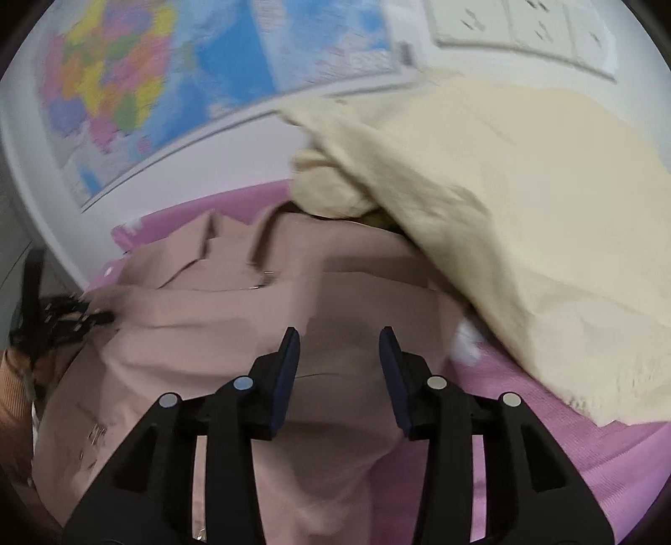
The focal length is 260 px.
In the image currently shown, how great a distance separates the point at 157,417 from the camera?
5.6cm

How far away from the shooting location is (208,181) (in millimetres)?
379

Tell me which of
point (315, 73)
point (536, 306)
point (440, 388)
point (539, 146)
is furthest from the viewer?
point (315, 73)

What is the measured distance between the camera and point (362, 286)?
185 mm

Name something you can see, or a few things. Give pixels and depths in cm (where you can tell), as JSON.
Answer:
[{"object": "crumpled cream garment", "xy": [524, 231], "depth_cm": 11.3}, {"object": "jacket", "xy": [210, 302]}]

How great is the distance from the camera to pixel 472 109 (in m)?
0.131

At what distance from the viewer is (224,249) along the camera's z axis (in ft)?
1.030

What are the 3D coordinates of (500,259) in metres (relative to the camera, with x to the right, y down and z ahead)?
(0.079, -0.009, 0.107)

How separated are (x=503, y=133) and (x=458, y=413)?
17.0 centimetres

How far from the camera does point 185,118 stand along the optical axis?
0.288 m

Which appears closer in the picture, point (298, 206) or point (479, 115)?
point (479, 115)

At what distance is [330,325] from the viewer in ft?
0.562

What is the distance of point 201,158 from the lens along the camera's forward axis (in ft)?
1.138

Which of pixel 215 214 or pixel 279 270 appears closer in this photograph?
pixel 279 270

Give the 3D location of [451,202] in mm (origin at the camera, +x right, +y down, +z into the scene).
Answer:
(59, -39, 121)

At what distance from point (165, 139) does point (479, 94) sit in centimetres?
44.9

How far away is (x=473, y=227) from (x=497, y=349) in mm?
97

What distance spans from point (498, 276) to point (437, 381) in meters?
0.066
